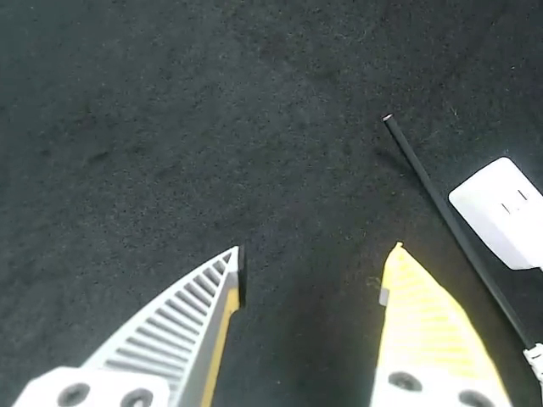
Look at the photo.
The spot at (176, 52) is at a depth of 21.2 cm.
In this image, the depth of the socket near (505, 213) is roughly 18.0 cm.
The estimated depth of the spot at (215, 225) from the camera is 18.7 cm.
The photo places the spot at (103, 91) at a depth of 20.2 cm.
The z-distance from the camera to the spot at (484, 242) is 19.4 cm.
